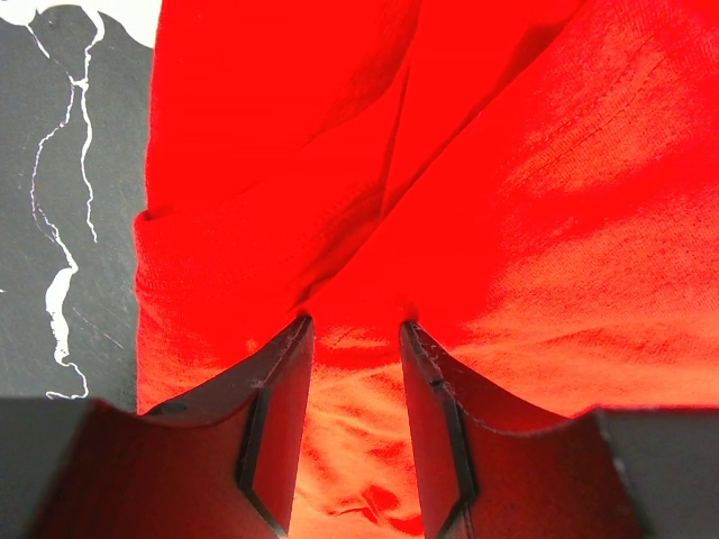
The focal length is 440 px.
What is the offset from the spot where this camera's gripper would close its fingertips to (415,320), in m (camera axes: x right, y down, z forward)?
(0.019, -0.005, -0.013)

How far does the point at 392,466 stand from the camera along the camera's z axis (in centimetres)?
17.7

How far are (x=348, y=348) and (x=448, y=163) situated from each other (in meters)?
0.06

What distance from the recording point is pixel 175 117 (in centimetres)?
11.4

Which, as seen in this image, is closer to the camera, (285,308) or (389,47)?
(389,47)

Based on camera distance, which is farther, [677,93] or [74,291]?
[74,291]

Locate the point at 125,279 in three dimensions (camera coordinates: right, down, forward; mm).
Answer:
(-81, 2, 149)

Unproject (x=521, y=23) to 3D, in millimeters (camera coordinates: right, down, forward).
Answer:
(36, -56, 98)

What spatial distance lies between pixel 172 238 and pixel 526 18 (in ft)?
0.35

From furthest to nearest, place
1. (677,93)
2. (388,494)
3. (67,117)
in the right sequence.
1. (388,494)
2. (67,117)
3. (677,93)

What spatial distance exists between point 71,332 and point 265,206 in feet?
0.33

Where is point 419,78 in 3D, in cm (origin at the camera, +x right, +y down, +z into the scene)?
(1.4, -4.7, 10.5)

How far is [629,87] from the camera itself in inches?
3.90

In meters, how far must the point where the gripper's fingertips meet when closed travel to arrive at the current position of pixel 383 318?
0.02

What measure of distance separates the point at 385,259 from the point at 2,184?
4.67 inches

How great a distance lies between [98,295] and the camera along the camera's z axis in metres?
0.15

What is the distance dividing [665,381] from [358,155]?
0.394 ft

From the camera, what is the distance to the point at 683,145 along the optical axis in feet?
0.34

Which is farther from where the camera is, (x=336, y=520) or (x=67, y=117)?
(x=336, y=520)

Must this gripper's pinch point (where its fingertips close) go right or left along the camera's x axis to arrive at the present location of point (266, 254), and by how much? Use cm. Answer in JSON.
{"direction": "left", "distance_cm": 2.5}

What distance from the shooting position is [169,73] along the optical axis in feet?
0.36

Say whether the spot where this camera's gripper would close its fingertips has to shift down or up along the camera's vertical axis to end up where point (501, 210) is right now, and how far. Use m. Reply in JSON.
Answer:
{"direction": "up", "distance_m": 0.036}

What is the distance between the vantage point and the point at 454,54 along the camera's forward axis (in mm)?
101

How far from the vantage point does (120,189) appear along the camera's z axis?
13.1cm

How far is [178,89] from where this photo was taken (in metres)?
0.11

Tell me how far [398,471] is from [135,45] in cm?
17.1

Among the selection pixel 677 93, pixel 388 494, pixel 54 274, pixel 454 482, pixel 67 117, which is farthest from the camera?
pixel 388 494
